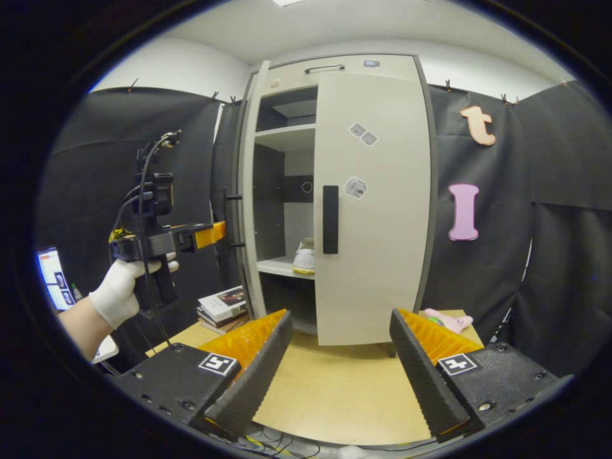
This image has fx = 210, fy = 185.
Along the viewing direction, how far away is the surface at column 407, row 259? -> 409 mm
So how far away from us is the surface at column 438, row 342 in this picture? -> 79 mm
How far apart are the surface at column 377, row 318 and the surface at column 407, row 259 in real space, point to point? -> 188 mm
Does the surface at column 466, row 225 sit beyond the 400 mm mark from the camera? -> yes
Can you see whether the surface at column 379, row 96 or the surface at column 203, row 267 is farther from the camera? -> the surface at column 203, row 267
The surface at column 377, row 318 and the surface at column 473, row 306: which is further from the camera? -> the surface at column 473, row 306
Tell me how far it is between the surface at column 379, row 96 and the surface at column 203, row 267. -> 1268 mm
